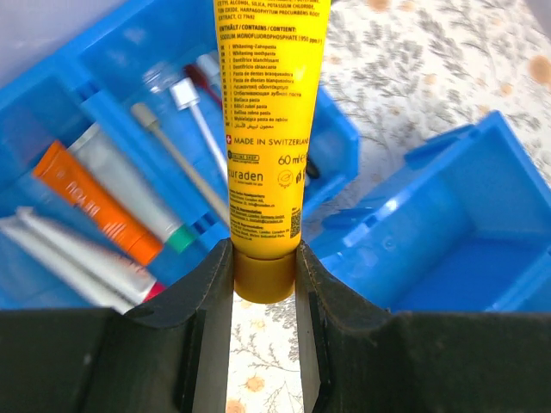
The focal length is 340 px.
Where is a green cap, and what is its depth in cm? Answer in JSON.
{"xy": [181, 240], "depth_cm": 34.3}
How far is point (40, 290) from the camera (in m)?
0.31
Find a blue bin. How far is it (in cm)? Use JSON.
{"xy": [450, 236], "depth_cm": 42.8}
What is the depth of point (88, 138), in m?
0.35
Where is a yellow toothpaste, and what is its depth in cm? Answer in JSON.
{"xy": [270, 40], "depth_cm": 10.3}
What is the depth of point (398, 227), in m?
0.42
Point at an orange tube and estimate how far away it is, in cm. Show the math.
Location: (58, 169)
Edges: (44, 155), (150, 261)
Span in the image = sqrt((150 - 44)^2 + (261 - 155)^2) = 150 px
Physical span ≈ 14.9 cm
Distance = focal length * physical span / span in the image = 340 * 14.9 / 150 = 33.8 cm
